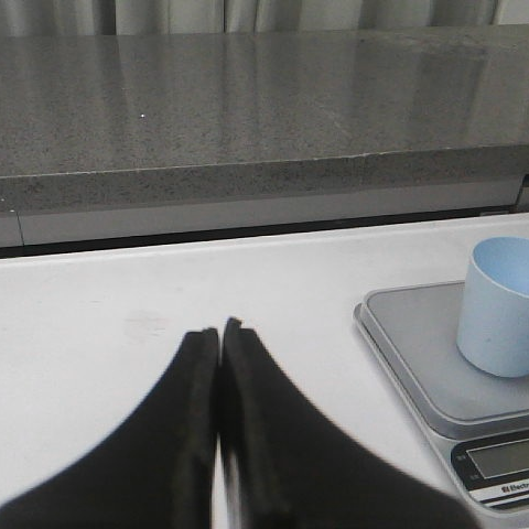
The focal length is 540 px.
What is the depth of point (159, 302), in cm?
51.9
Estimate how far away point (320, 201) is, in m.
0.617
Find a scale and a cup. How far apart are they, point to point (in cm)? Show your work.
Scale: at (498, 432), depth ≈ 36.9 cm
Cup: at (516, 309), depth ≈ 34.6 cm
Difference in the image plane ≈ 8.7 cm
Depth difference = 36.9 - 34.6 = 2.3 cm
Distance = √(difference in the image plane² + depth difference²) = √(8.7² + 2.3²) = 9.0 cm
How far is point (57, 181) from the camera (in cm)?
54.1
